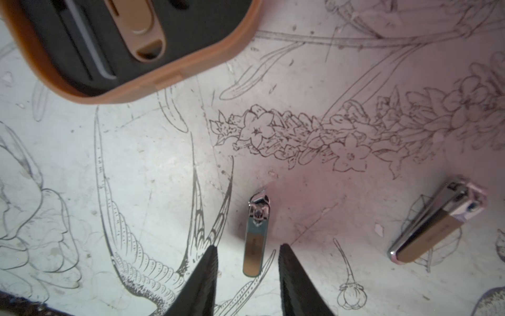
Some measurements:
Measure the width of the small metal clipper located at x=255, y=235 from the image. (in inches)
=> Just about 0.5 in.
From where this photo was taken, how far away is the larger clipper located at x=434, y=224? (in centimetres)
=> It's 9.3 cm away.
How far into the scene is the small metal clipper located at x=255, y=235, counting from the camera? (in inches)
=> Roughly 4.1 in from the viewpoint.
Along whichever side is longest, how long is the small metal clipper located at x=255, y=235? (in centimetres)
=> Maybe 5.3 cm.
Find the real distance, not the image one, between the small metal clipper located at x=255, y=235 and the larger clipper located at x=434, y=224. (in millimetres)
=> My estimate is 95 mm.
